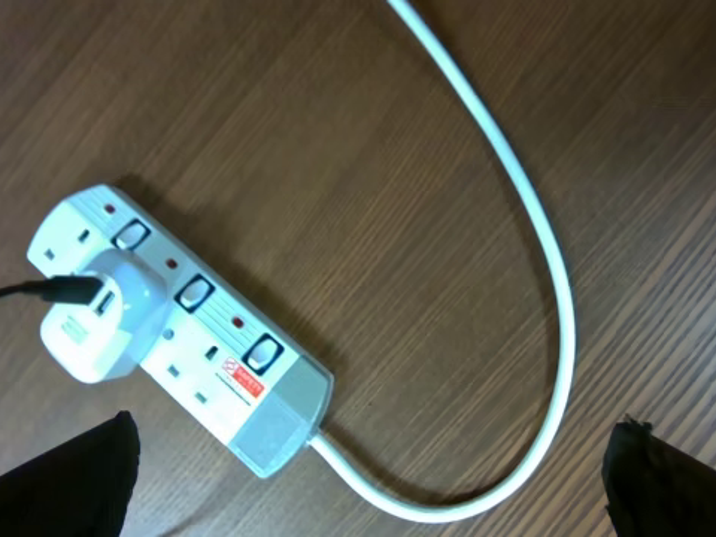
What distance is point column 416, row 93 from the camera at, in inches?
11.4
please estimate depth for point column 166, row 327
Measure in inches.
11.1
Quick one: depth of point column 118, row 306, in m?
0.250
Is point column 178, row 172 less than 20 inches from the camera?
Yep.
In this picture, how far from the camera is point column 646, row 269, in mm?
260
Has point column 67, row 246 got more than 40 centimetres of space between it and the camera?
Nope.
